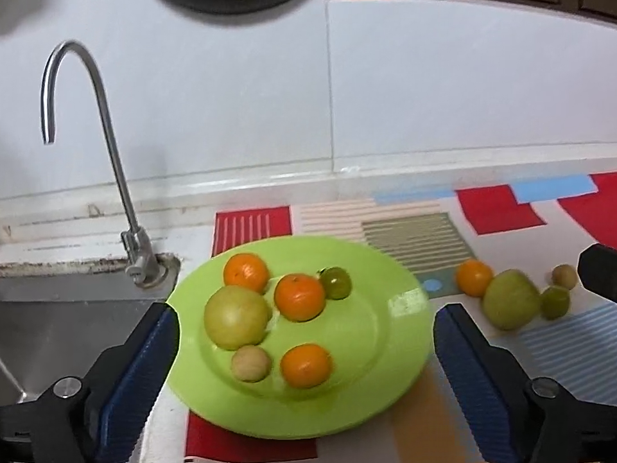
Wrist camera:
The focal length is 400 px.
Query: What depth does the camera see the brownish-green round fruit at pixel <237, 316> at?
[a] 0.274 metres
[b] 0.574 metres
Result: [a]
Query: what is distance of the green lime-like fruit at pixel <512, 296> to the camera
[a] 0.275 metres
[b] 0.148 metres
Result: [a]
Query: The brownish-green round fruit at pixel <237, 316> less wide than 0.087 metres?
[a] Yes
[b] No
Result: [a]
